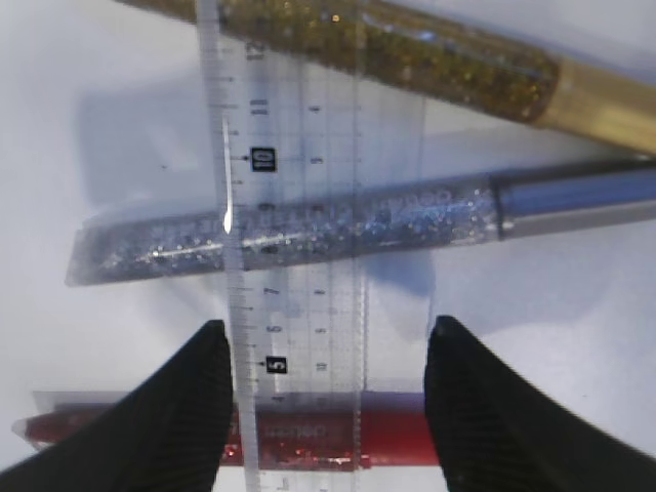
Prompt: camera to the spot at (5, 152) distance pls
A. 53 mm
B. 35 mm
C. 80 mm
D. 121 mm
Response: D

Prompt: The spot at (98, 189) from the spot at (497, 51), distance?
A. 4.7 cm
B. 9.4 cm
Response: B

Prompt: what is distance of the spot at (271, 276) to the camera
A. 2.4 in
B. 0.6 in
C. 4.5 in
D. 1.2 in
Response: C

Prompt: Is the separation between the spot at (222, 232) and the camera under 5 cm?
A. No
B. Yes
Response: A

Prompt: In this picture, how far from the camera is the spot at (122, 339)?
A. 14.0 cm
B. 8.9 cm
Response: A

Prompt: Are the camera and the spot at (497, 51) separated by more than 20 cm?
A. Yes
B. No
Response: B

